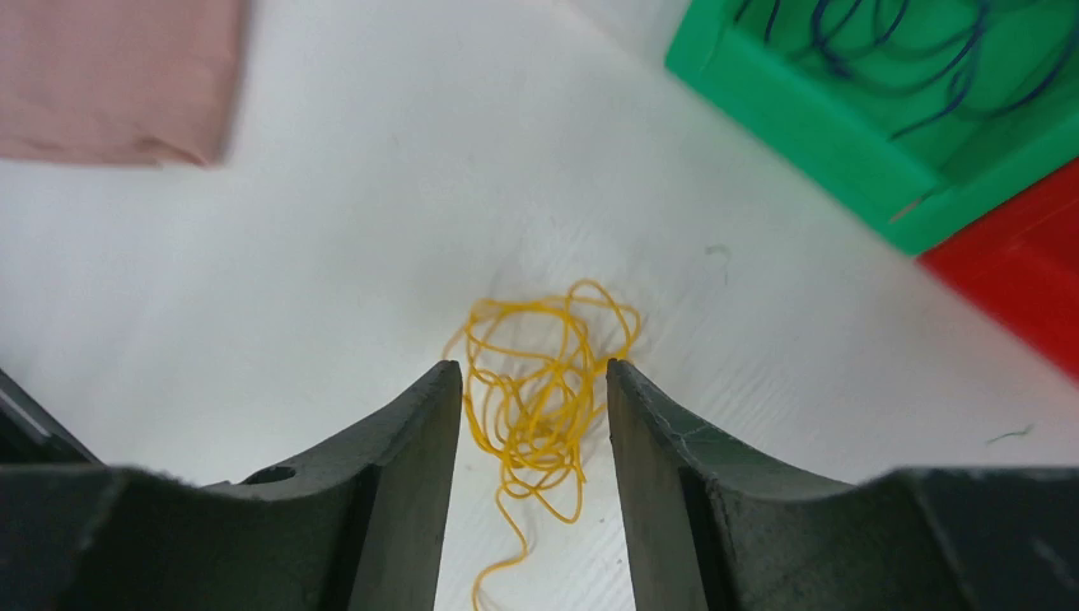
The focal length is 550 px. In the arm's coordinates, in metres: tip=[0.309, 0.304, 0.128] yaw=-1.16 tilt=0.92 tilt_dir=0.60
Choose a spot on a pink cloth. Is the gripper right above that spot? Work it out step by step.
Pink cloth: pixel (117, 66)
Spot straight below the gripper: (593, 344)
Gap right in the image ≈ -0.279 m
Gap up in the image ≈ 0.160 m
Image right, in the arm's axes = (cos(yaw), sin(yaw)) = (cos(-1.16), sin(-1.16)) = (0.399, -0.917)
Image up, in the arm's axes = (-sin(yaw), cos(yaw)) = (0.917, 0.399)
Move = gap right × image right + gap up × image up = -0.279 × (0.399, -0.917) + 0.160 × (0.917, 0.399) = (0.035, 0.320) m
Goal = tip + move = (0.309, 0.304) + (0.035, 0.320) = (0.344, 0.624) m
Distance to move = √(0.035² + 0.320²) = 0.322 m
Lined up (within 0.02 m)? 0.322 ≥ 0.02, so no
